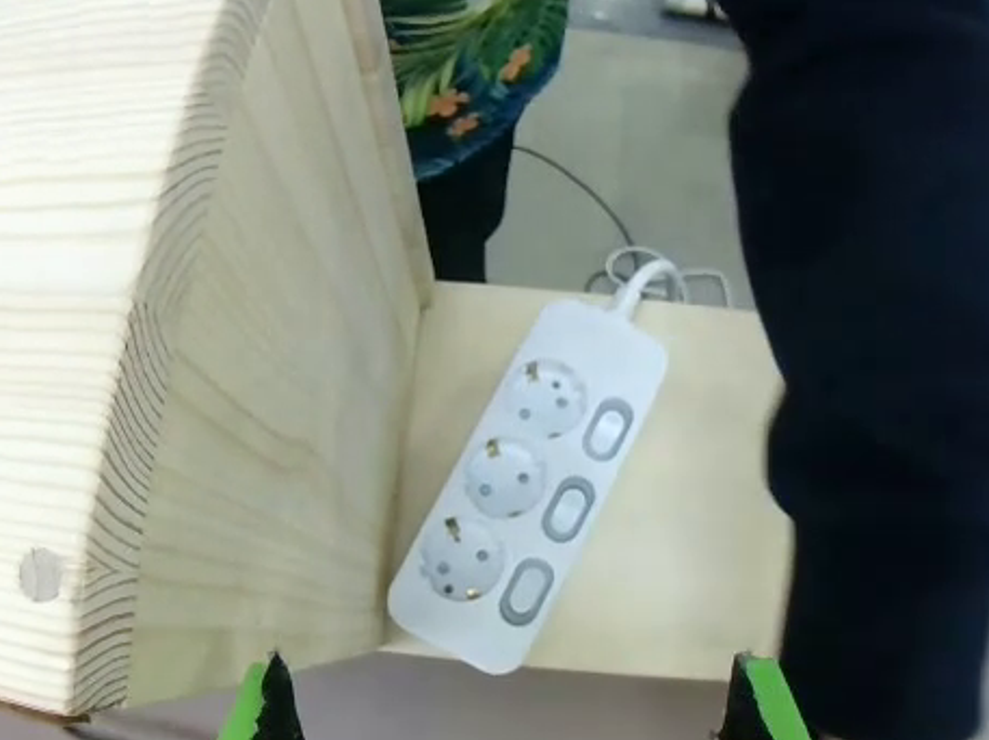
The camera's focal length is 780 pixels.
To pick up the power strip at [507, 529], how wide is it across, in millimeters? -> 71
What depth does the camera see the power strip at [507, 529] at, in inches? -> 14.0
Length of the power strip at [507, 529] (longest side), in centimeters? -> 18.9
